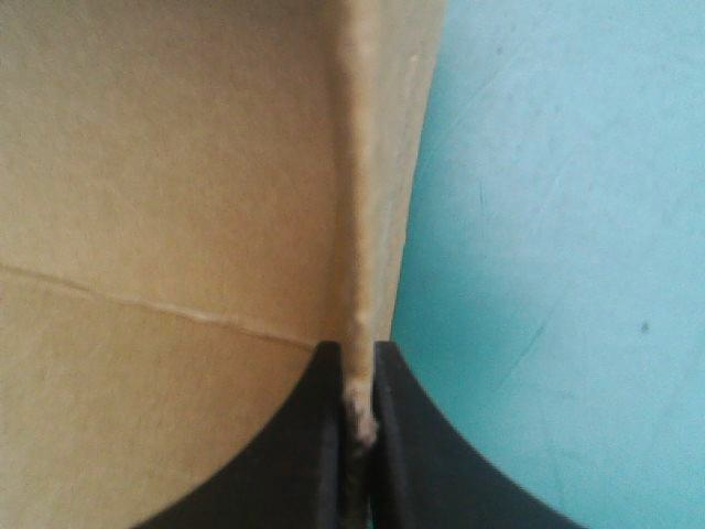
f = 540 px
Q: Estimate depth: pixel (589, 263). I need it in m. Use a full sentence.
A: Pixel (589, 263) is at a depth of 0.198 m.
Q: Could you estimate how far pixel (404, 401) is from the camera? I need it in m. Use a full sentence.
A: The range from the camera to pixel (404, 401) is 0.092 m.
Q: what depth is pixel (646, 443) at
I need it in m. Use a full sentence.
A: Relative to the camera, pixel (646, 443) sits at a depth of 0.197 m.
Q: From where this photo was taken, how far away is pixel (640, 282)? I need it in m. Use a full sentence.
A: From the viewpoint of this photo, pixel (640, 282) is 0.195 m away.
Q: Guess how far pixel (578, 432) is from the lens. I need it in m. Use a full sentence.
A: The camera depth at pixel (578, 432) is 0.201 m.
Q: Please report the distance between the lens and pixel (609, 314). I need it in m. Use a full sentence.
A: From where the picture was taken, pixel (609, 314) is about 0.197 m away.
Q: the depth at pixel (608, 158)? I need it in m. Use a full sentence.
A: The z-distance from the camera to pixel (608, 158) is 0.195 m.
Q: Estimate the distance that separates pixel (578, 432) and pixel (608, 158). I need it in m. Use a full sentence.
A: Taking depth into account, pixel (578, 432) and pixel (608, 158) are 0.100 m apart.
